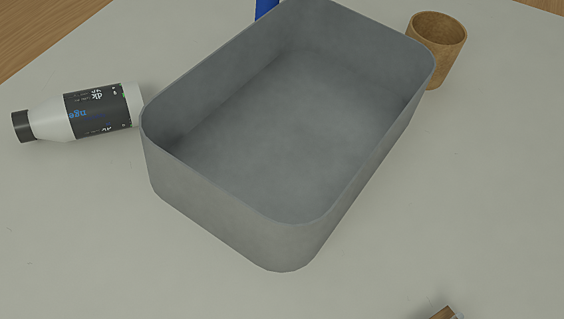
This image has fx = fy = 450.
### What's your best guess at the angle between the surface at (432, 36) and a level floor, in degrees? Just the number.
89

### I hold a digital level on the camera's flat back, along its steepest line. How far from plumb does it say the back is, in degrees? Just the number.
51

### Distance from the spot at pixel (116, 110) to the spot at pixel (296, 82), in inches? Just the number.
8.2

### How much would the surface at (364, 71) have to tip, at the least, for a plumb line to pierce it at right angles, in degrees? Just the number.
90

